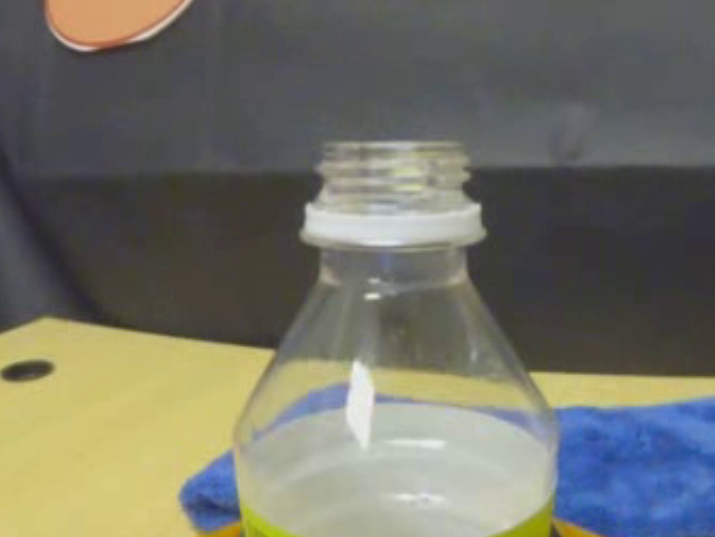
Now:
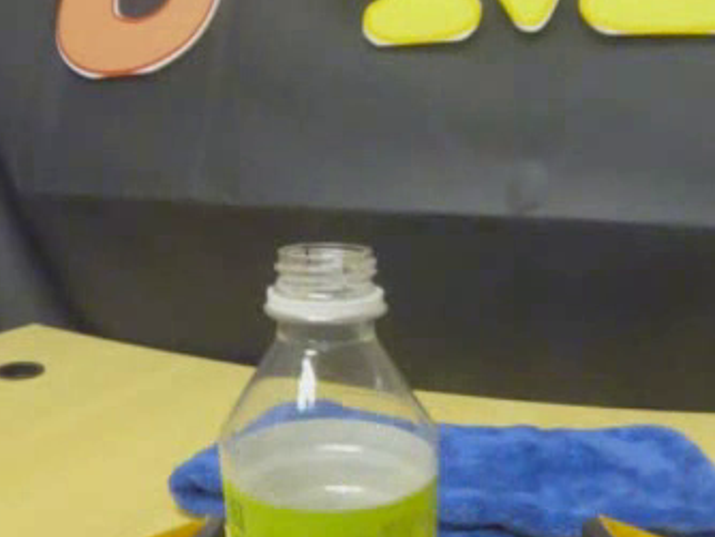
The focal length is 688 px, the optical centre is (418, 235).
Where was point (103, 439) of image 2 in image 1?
[111, 446]
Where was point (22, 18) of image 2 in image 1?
out of view
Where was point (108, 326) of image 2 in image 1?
[123, 314]
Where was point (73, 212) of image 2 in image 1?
[76, 196]
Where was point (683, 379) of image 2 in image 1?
out of view
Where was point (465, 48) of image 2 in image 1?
out of view
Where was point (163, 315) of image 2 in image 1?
[179, 300]
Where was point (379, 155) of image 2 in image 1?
[400, 108]
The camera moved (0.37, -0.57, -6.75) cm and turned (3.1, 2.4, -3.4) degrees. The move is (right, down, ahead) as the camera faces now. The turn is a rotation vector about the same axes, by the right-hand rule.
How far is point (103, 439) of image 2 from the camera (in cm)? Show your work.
Same point in image 1: (111, 446)
Lens distortion: too large to triangulate
Depth ≈ 49.7 cm
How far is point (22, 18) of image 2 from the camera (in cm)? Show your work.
Same point in image 1: out of view, so can't triangulate
Depth ≈ 88.4 cm
